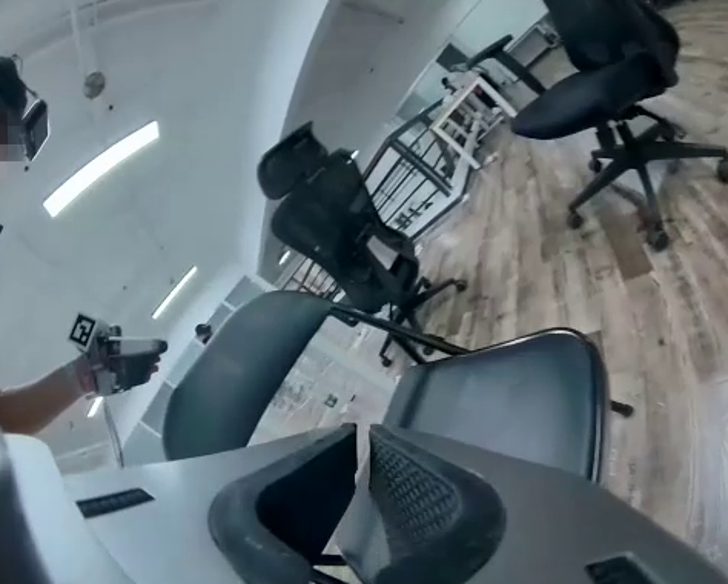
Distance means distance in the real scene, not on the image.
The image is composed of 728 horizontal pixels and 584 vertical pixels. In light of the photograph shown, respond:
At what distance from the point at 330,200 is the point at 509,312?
86.5 centimetres

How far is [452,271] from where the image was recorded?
4.961ft

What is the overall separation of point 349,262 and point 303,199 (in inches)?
13.63

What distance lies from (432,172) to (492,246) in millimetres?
1504

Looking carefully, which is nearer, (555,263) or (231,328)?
(231,328)

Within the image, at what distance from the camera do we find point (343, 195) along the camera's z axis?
971 mm

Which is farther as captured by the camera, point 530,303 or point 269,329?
point 530,303

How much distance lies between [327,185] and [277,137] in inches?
94.46

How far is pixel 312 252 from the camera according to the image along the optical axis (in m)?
0.931

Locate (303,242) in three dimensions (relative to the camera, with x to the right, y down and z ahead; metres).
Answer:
(-0.240, -0.200, 0.895)

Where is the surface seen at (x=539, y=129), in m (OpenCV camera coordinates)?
(0.534, -0.504, 0.534)

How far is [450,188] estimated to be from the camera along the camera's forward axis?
7.939ft

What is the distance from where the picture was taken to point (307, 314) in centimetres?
45.9

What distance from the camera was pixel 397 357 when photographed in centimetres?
143.9

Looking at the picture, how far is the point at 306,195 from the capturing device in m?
0.857

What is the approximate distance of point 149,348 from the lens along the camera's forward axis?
319 mm

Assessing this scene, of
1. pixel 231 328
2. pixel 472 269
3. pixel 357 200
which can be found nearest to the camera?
pixel 231 328

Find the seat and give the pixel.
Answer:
(516, 395)
